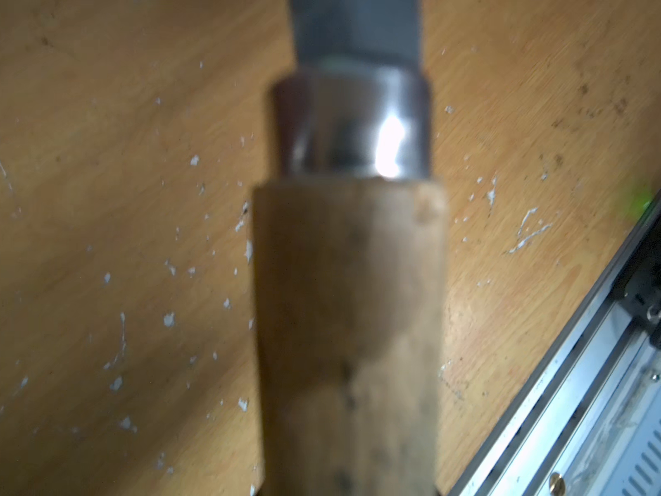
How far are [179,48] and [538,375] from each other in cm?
40.4

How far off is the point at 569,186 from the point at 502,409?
0.210 meters

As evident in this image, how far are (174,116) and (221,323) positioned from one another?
0.535 feet

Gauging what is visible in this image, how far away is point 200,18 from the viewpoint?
0.252m

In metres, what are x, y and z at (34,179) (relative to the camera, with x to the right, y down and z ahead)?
(-0.219, -0.047, 0.216)

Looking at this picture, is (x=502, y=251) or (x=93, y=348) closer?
(x=93, y=348)

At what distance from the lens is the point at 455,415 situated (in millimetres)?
217

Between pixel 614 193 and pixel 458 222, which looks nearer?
pixel 458 222

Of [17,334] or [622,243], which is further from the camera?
[622,243]

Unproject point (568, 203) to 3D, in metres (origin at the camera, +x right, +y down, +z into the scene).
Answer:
(0.233, -0.040, 0.262)

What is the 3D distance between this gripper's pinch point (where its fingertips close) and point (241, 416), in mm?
140

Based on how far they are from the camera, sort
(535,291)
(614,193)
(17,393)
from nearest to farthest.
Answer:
1. (17,393)
2. (535,291)
3. (614,193)

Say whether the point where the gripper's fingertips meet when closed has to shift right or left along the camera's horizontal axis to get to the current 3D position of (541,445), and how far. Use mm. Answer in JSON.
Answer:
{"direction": "right", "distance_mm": 168}

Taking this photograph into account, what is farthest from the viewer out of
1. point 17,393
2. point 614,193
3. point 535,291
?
point 614,193

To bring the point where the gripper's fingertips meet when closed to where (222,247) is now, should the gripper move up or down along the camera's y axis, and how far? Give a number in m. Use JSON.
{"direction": "up", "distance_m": 0.052}

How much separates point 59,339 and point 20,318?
0.096ft

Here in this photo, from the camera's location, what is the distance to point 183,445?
0.637 ft

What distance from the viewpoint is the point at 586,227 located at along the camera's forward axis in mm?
260

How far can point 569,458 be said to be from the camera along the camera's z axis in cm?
21.7

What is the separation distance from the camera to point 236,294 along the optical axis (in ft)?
0.707

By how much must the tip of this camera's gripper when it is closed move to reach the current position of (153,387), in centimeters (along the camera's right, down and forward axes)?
(-12.8, 4.0, 10.4)

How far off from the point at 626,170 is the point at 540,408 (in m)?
0.246

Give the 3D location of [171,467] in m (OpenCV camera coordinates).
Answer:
(-0.108, 0.140, 0.191)

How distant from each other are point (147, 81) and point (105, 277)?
153 millimetres

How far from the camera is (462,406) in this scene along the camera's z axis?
21.9 cm

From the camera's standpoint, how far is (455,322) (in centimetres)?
23.1

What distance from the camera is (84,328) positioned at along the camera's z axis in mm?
202
